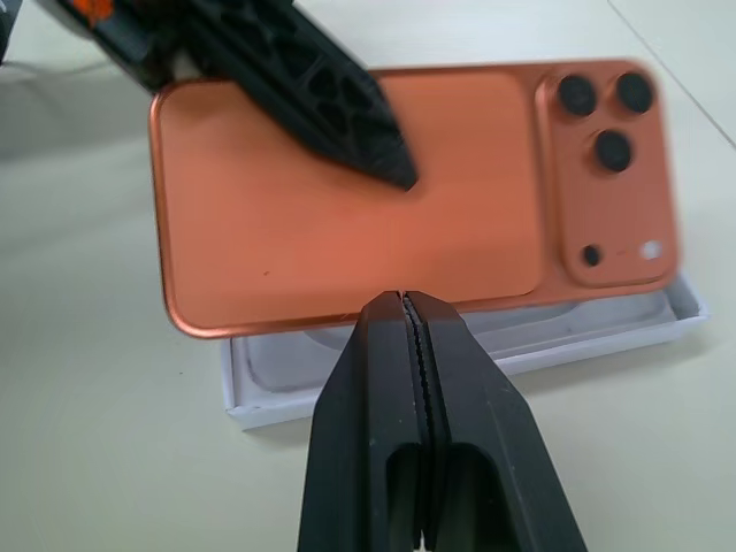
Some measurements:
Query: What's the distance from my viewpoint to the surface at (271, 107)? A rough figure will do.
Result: 119 millimeters
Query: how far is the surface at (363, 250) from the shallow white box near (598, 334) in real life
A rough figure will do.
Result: 118 millimeters
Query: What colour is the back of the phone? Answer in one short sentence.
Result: The back of the phone is orange.
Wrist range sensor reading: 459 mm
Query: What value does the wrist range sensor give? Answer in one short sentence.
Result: The wrist range sensor reads 459 mm.
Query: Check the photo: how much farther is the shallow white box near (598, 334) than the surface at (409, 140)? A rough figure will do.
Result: 57 millimeters
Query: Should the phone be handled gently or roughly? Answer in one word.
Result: Gently
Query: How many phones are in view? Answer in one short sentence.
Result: There is one phone in view.
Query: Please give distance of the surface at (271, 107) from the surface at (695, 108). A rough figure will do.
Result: 272 millimeters
